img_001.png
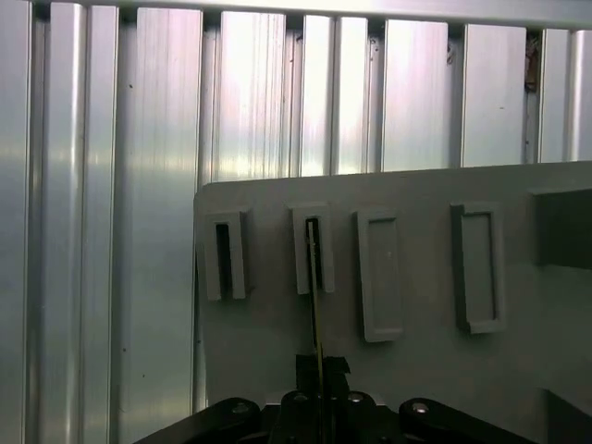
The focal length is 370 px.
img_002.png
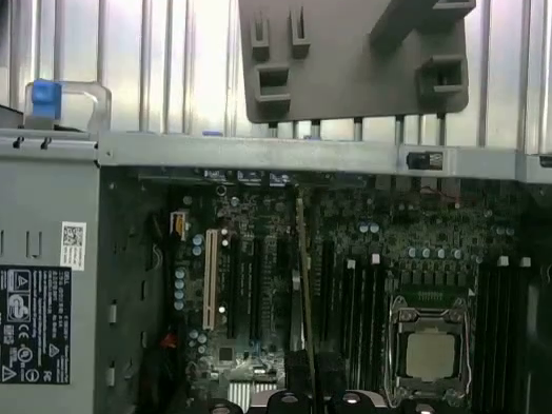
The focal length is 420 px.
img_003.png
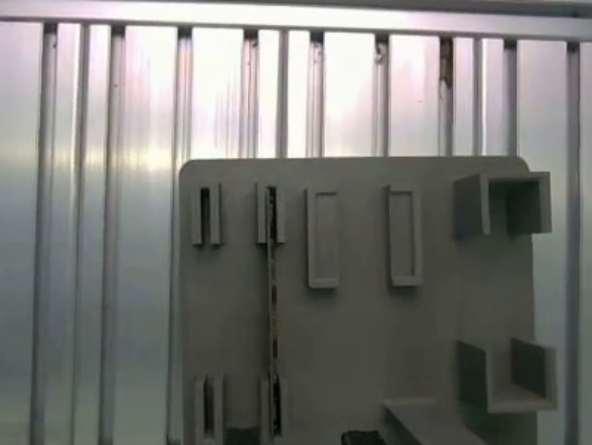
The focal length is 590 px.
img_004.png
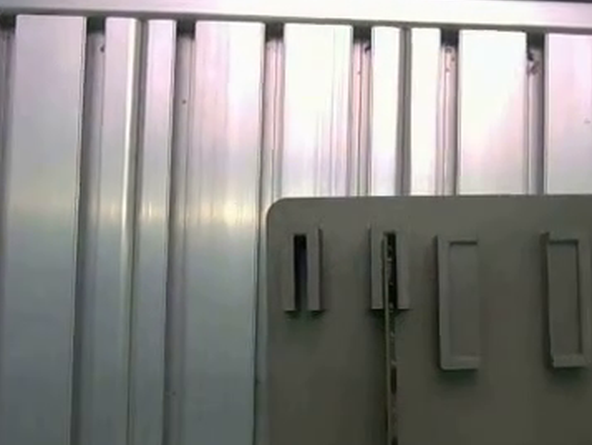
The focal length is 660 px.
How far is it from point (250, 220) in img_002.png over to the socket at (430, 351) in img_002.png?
I get 19.9 centimetres.
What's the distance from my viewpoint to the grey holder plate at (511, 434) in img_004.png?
The camera is 26.6 centimetres from the grey holder plate at (511, 434) in img_004.png.
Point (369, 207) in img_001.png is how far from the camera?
Close to 16.8 centimetres.
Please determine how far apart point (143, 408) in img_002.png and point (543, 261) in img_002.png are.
They're about 34.8 centimetres apart.
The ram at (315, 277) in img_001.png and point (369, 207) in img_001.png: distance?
Estimated: 4.1 centimetres.
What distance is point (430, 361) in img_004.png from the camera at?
I'd estimate 27.4 centimetres.
